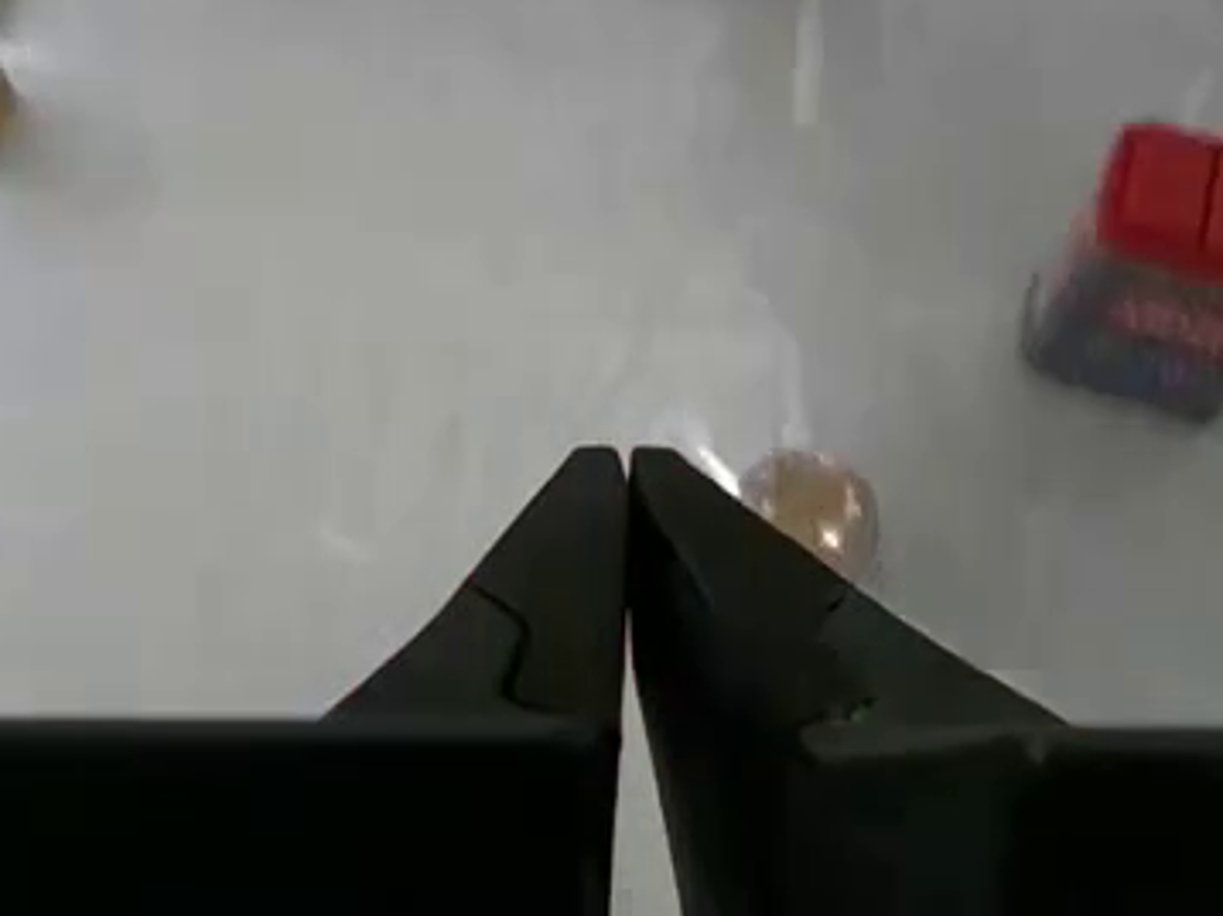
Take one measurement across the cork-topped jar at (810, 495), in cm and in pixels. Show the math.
True span ≈ 3.6 cm
Endpoints: (762, 461), (877, 542)
Span in pixels = √((877 - 762)² + (542 - 461)²) = 141 px
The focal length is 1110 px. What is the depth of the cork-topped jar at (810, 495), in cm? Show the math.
Distance from the camera = focal length × true span / span in pixels = 1110 × 3.6 / 141 = 28.3 cm
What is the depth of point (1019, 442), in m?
0.356
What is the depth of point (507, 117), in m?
0.440
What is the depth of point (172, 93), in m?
0.458
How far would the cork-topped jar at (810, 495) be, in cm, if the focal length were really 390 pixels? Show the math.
Distance from the camera = focal length × true span / span in pixels = 390 × 3.6 / 141 = 10.0 cm
